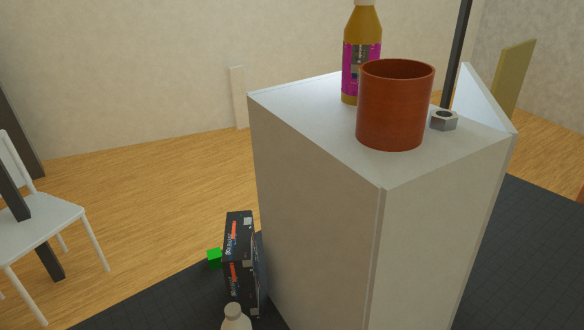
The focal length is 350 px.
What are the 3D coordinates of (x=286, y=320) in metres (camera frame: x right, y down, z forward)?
(-0.012, 0.354, 0.784)

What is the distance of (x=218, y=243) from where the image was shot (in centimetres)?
219.8

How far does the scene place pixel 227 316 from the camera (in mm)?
617

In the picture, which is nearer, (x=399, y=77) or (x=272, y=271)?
(x=399, y=77)

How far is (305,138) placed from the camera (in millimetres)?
445

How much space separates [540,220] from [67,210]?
2068 mm

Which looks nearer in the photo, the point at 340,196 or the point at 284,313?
the point at 340,196

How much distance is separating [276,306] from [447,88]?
5.709ft

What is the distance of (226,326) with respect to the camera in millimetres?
631

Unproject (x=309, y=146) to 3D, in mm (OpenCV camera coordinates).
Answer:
(22, -24, 442)

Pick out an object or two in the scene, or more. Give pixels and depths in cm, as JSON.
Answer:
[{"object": "mug", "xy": [393, 103], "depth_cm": 37.2}, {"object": "box", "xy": [242, 262], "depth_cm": 69.3}, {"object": "bottle", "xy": [359, 47], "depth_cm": 47.6}, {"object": "block", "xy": [214, 258], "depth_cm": 91.9}]

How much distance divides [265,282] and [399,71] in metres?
0.658

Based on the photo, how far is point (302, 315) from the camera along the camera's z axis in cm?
67.3

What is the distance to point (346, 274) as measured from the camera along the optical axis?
46.2 centimetres

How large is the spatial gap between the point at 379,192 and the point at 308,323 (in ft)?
1.367

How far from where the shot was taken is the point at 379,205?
14.04 inches

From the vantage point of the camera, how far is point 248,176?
2.833m

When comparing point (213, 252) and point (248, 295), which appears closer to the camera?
point (248, 295)
